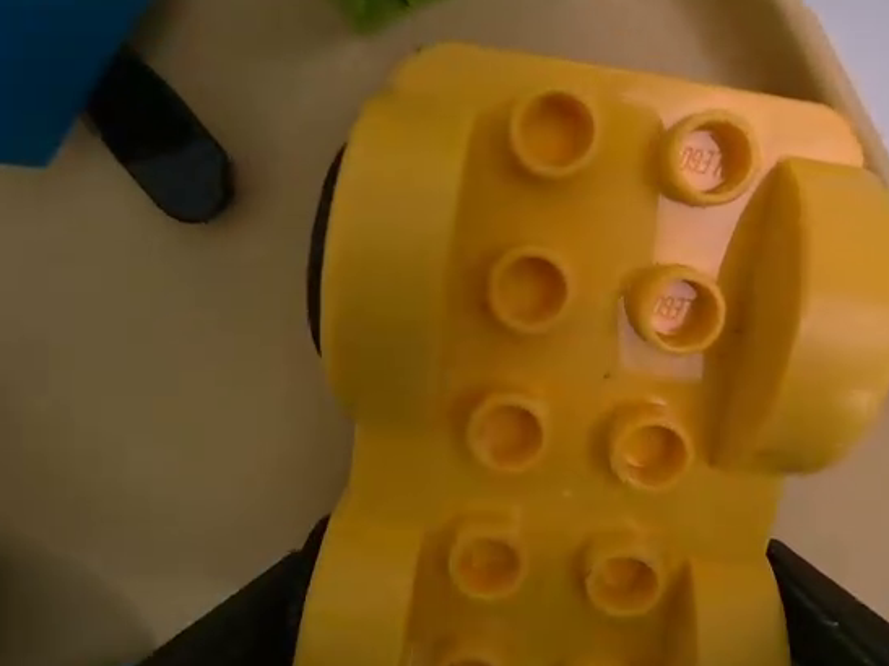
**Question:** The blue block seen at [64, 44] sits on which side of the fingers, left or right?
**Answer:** left

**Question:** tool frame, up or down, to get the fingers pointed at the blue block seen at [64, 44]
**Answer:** up

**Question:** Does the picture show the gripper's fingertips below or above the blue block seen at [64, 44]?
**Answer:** below

